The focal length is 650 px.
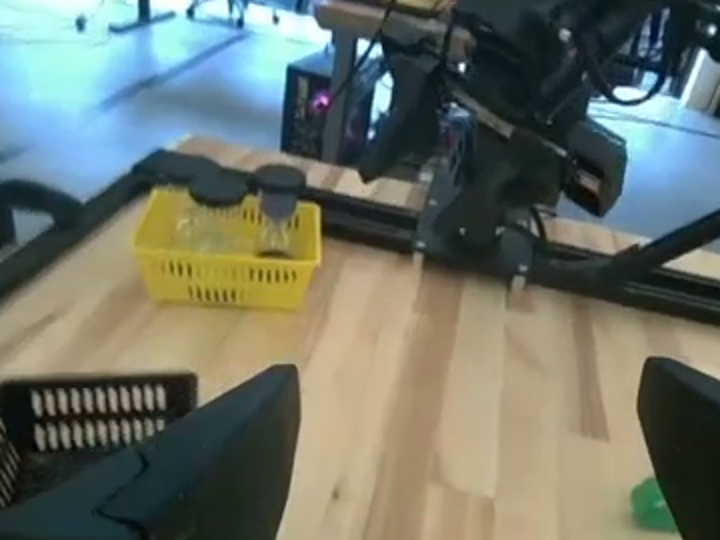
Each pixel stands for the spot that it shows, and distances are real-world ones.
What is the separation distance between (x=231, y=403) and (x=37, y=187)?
0.600 metres

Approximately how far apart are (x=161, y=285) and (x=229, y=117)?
2.944 m

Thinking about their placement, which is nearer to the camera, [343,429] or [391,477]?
[391,477]

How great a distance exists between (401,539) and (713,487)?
1.109 feet

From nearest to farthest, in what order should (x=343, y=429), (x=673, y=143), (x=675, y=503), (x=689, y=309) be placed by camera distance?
(x=675, y=503)
(x=343, y=429)
(x=689, y=309)
(x=673, y=143)

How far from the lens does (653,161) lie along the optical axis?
3.387m

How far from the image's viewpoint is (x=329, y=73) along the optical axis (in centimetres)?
252.7

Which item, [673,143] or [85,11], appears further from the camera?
[85,11]

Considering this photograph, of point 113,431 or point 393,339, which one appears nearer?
point 113,431

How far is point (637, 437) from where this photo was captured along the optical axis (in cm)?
49.0

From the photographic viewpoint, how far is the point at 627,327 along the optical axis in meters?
0.623

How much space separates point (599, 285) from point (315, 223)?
0.301 m

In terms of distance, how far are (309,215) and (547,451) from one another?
0.998 ft

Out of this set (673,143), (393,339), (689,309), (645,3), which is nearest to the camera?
(645,3)

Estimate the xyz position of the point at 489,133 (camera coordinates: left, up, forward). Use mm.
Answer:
(-81, 86, 401)

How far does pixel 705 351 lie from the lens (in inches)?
23.70

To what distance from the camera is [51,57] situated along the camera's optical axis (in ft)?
12.347

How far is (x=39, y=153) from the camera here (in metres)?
2.740

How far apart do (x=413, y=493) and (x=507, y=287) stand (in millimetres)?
294

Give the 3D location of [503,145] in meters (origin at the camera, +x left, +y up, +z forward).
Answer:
(-0.088, 0.076, 0.392)

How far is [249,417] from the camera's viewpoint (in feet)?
0.274

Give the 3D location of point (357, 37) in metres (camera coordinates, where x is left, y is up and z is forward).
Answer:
(0.005, 0.636, 1.780)

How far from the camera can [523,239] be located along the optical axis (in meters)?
0.679
